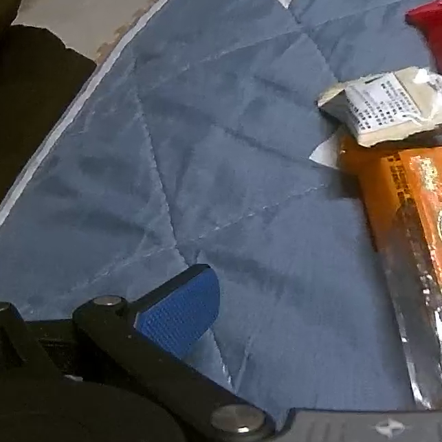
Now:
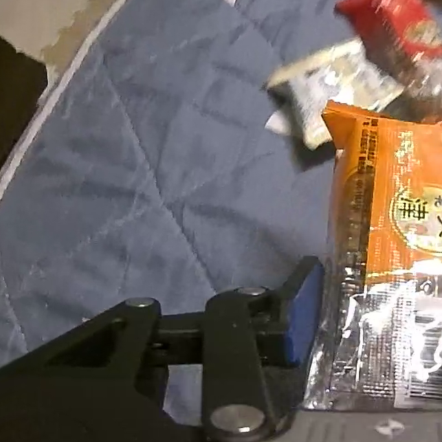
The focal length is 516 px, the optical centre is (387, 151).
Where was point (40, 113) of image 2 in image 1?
[60, 124]
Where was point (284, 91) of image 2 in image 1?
[339, 112]
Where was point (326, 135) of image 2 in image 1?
hidden
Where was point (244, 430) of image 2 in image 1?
on the gripper
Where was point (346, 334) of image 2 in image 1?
out of view
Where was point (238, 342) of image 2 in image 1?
on the gripper
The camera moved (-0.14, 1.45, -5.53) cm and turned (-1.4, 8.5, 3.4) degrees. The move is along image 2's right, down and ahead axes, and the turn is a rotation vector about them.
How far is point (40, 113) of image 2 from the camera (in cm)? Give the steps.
Match in image 1: (60, 124)
Lens distortion: too large to triangulate
Estimated depth ≈ 28.7 cm
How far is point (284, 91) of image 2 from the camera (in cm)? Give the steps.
Match in image 1: (339, 112)
Lens distortion: small
Corrected for the turn = (339, 112) rotated by (1.4, -8.5, -3.4) degrees = (257, 103)
Disparity in x = 257 − 284 = -27 px
Pixels from centre = 257 − 387 = -130 px
Depth = (focal length × move right − pixels from centre × move ahead) ÷ disparity = (516 × (-0.14) − (-130) × (-5.53)) ÷ (-27) = (-72.24 − 718.9) ÷ (-27) = -791.14 ÷ (-27) = 29.3 cm
